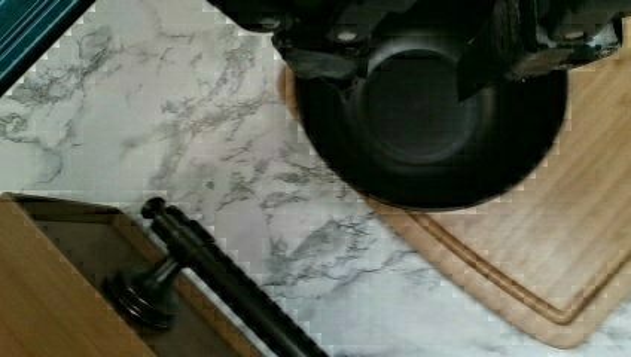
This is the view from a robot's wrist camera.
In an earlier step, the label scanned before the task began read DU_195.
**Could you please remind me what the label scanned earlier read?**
The label scanned earlier read DU_195.

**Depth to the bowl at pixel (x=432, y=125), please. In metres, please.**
0.35 metres

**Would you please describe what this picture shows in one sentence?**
A gripper is over a black bowl-like vessel on a wooden cutting board, which lies on a marble-patterned surface, with a dark handle on a wooden piece at the lower left.

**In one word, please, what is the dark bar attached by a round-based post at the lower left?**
Handle

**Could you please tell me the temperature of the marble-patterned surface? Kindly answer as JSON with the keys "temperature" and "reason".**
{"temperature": null, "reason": "The temperature of the surface can't be told from a photo."}

